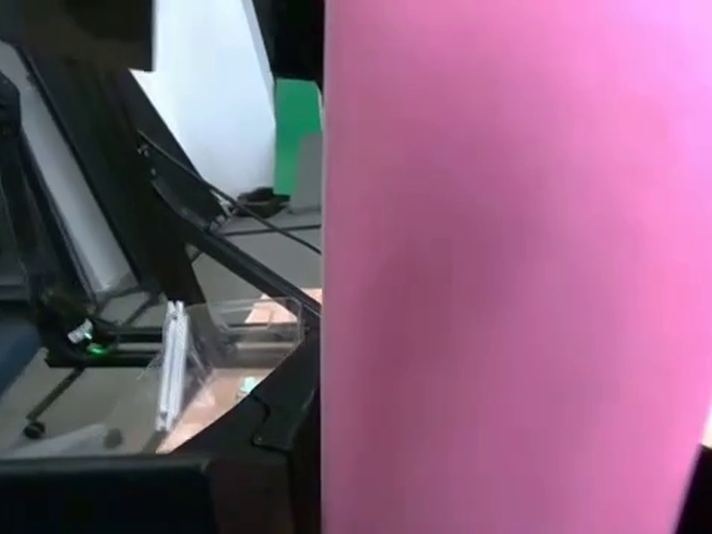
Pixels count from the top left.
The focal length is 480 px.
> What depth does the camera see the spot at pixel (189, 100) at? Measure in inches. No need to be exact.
125
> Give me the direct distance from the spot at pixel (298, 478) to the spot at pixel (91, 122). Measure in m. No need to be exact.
0.53
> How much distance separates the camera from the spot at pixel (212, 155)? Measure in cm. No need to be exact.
339
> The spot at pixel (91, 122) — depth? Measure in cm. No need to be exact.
49
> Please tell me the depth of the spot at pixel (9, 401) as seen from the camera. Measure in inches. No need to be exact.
86
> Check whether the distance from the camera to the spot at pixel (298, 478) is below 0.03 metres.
no
